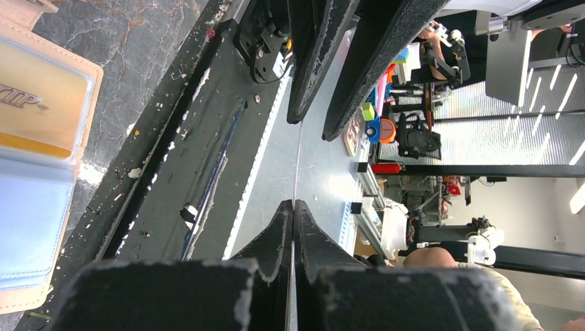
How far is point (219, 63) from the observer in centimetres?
32.0

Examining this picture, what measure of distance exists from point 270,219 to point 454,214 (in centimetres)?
440.6

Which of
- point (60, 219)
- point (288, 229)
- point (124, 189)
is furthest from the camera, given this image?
point (124, 189)

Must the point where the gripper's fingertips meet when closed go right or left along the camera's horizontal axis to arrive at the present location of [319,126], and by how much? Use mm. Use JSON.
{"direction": "right", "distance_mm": 42}

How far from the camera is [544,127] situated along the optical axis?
3.72m

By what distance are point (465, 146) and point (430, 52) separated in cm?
327.4

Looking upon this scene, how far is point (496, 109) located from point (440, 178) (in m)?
1.17

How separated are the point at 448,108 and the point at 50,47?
4.65 m

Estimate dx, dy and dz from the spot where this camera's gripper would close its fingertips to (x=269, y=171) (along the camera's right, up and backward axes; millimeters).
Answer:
(-36, 12, -254)

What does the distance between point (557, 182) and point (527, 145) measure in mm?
545

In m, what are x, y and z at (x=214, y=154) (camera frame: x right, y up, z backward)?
(-0.087, 0.013, -0.313)

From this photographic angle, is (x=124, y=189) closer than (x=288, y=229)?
No

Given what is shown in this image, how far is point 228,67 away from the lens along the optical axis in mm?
331

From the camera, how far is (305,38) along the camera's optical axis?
139 mm

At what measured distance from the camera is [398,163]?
441.8 cm

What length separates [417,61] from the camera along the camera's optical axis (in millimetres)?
1303

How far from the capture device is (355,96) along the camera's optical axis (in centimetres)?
12.5

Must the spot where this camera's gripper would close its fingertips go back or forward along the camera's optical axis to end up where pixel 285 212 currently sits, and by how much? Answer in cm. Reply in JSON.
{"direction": "back", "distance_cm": 3.1}

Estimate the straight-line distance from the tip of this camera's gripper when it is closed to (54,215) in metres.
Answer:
0.15

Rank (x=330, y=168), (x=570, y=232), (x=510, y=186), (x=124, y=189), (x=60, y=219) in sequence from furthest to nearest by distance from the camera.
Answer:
(x=510, y=186)
(x=570, y=232)
(x=330, y=168)
(x=124, y=189)
(x=60, y=219)

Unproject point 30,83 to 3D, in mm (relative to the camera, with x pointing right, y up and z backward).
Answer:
(-153, 48, -169)

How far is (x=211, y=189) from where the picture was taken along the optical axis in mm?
305

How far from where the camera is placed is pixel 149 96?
244mm

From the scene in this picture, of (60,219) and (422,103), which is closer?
(60,219)

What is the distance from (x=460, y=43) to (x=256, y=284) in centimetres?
148.8

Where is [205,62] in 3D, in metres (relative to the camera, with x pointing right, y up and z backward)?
(-0.095, 0.109, -0.309)
